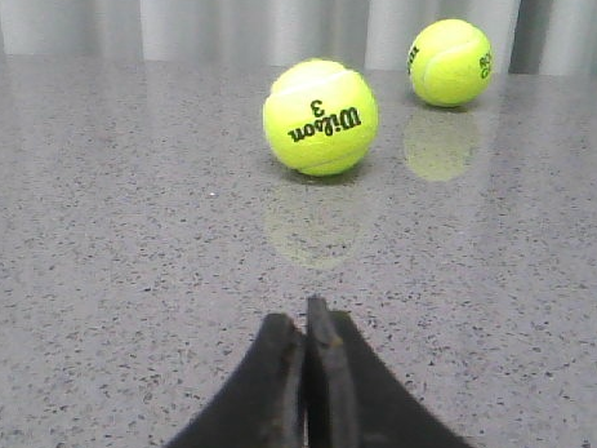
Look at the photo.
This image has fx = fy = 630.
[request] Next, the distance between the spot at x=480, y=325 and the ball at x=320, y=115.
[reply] Roughly 14.9 cm.
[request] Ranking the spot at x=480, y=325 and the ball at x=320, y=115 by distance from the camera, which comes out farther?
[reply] The ball at x=320, y=115 is further away.
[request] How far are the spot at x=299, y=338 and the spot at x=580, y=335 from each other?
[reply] Best guess: 17.3 cm.
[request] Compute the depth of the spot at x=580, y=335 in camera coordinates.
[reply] Estimated at 24.6 cm.
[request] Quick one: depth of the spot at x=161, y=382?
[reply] Roughly 21.8 cm from the viewpoint.
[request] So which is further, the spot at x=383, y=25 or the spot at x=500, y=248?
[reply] My answer is the spot at x=383, y=25.
